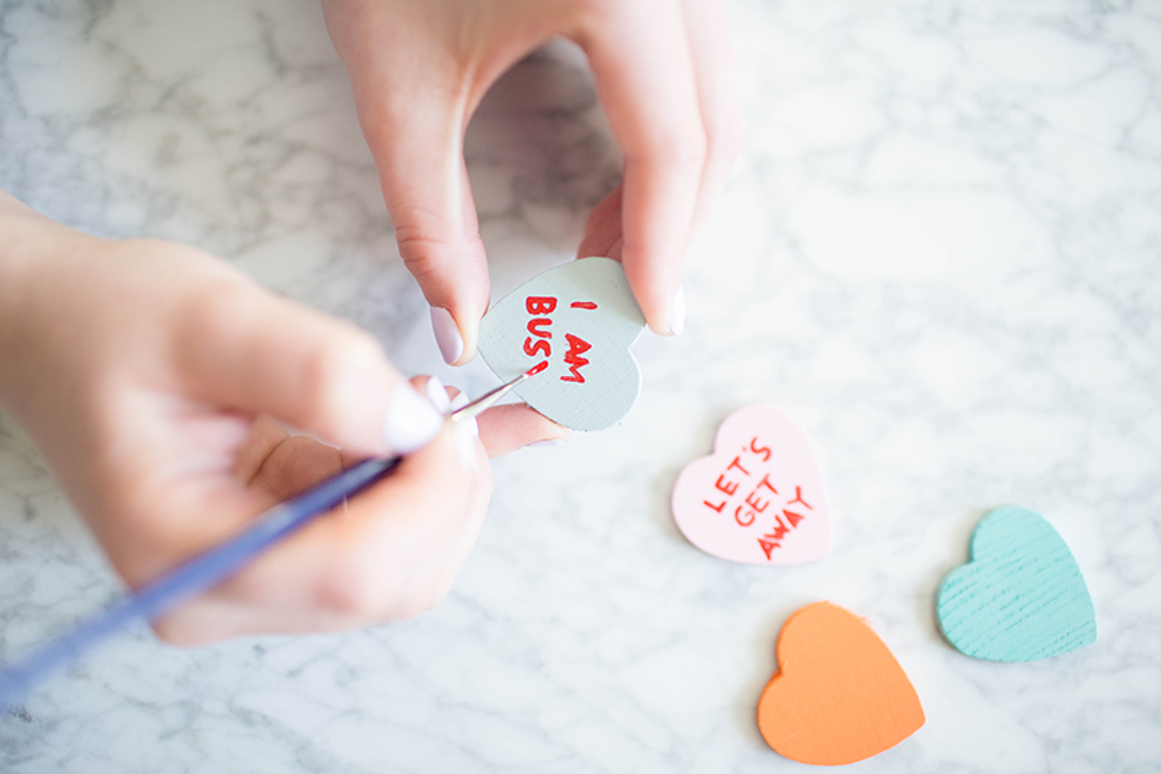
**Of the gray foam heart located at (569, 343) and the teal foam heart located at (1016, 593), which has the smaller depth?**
the gray foam heart

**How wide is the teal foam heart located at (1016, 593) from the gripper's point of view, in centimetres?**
3.9 cm

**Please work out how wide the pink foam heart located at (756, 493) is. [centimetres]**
3.9 cm

